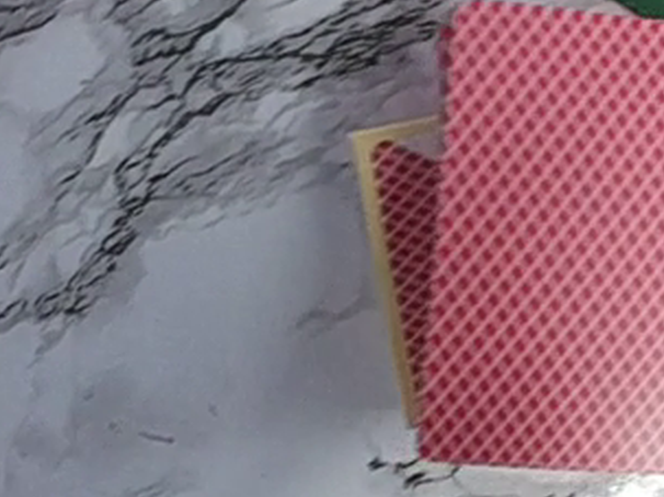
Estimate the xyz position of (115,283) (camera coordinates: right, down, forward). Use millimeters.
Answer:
(-54, 9, 180)

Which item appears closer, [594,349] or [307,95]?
[594,349]

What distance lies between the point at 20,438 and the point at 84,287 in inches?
1.87

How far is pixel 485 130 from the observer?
0.133 m

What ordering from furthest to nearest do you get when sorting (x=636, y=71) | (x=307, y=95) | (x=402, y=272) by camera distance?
(x=307, y=95) → (x=402, y=272) → (x=636, y=71)

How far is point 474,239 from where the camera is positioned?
134 millimetres

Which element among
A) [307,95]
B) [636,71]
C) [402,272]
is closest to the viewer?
[636,71]

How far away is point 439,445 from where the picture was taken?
0.450ft

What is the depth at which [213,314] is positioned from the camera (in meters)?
0.178

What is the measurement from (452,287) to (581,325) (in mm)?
26

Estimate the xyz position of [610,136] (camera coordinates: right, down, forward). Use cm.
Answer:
(5.2, -2.1, 13.0)

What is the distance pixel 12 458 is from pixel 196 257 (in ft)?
0.261

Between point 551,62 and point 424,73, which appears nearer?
point 551,62

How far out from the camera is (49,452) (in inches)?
7.28

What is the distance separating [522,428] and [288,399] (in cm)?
6.3

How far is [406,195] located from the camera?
15.1 centimetres

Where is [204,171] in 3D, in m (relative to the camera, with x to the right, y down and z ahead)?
(-0.031, -0.018, 0.176)

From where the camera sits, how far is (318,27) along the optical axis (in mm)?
172

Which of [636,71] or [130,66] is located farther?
[130,66]

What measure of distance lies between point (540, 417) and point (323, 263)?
64 millimetres

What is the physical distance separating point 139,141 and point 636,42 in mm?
117

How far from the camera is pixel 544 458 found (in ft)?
0.443

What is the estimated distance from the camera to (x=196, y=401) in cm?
17.9
